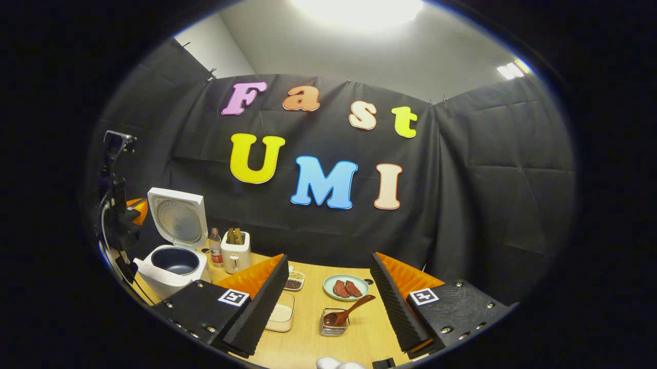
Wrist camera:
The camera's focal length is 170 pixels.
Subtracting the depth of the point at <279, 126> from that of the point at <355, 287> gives -29.7 centimetres.
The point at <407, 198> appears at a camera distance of 91.8 centimetres.
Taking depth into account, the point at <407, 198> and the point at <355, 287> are 63.9 centimetres apart.
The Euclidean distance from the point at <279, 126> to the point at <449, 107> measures 123.8 centimetres.
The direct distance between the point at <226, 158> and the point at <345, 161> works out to 69.0 centimetres.
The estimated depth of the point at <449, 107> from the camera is 87.9 centimetres.
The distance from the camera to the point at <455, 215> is 71.8 centimetres.
